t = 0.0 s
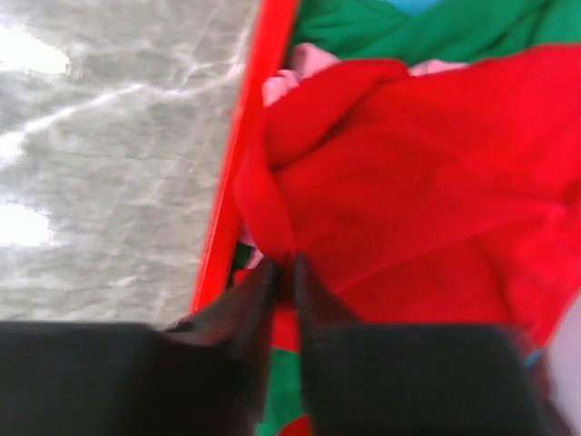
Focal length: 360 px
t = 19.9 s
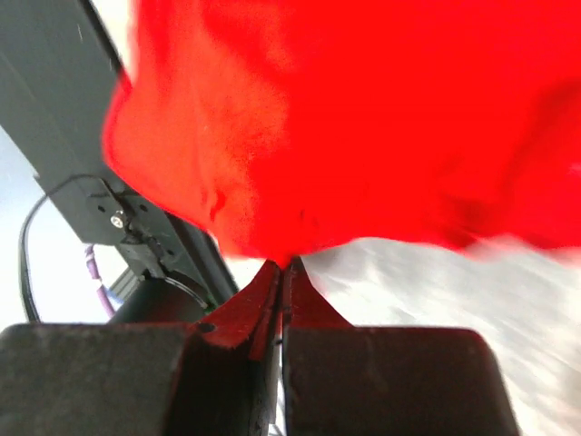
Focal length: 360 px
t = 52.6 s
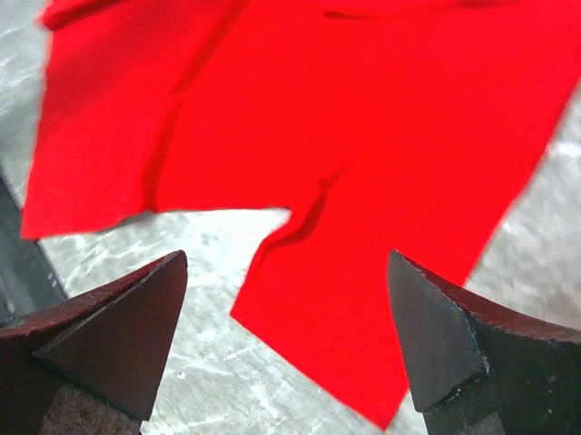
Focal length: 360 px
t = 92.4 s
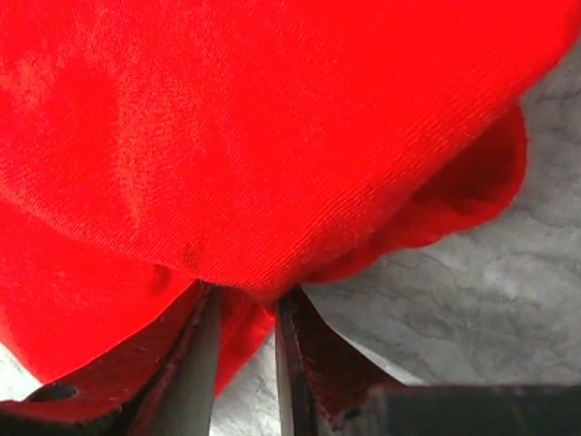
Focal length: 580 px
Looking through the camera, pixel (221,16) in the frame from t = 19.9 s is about 139 mm away.
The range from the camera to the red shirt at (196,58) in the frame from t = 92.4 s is 116 mm.
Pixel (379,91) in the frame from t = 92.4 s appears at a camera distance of 99 mm.
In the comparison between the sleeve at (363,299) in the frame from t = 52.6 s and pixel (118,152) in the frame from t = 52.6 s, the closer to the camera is the sleeve at (363,299) in the frame from t = 52.6 s.
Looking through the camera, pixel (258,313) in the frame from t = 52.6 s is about 322 mm away.
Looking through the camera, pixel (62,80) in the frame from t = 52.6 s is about 440 mm away.
